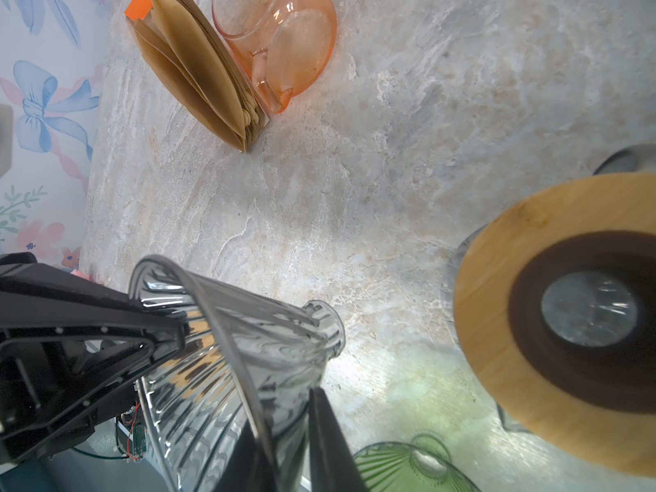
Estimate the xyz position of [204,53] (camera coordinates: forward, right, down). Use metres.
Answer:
(0.244, -0.116, -0.169)

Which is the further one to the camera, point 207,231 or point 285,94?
point 207,231

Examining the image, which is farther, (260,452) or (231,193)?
(231,193)

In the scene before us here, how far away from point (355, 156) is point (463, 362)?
18.7 cm

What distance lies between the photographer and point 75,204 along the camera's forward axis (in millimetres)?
517

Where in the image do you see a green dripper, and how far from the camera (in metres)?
(408,468), 0.235 metres

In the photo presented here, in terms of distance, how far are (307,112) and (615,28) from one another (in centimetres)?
22.3

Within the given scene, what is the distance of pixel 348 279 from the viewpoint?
26.8 cm

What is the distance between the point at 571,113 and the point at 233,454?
0.888ft

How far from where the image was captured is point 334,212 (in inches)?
10.88

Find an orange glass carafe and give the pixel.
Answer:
[284,47]

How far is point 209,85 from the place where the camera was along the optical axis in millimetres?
255

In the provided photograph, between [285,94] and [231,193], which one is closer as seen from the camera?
[285,94]

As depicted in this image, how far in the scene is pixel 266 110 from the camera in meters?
0.313

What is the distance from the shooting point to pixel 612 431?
0.113 metres

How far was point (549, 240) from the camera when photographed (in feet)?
0.400

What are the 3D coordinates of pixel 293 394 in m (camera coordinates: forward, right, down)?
(0.085, -0.011, 0.043)

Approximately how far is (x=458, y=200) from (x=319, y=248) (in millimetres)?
126

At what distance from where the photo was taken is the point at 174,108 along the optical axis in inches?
14.97
